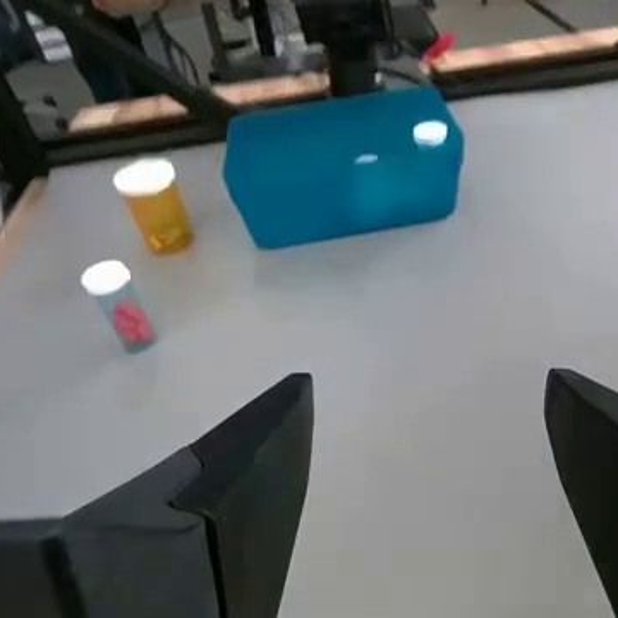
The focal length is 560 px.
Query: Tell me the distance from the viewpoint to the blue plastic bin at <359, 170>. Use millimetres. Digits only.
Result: 406
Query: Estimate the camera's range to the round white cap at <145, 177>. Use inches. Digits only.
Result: 16.8
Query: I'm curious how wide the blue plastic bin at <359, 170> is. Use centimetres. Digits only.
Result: 17.2
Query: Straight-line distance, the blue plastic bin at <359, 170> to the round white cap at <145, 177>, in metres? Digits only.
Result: 0.166
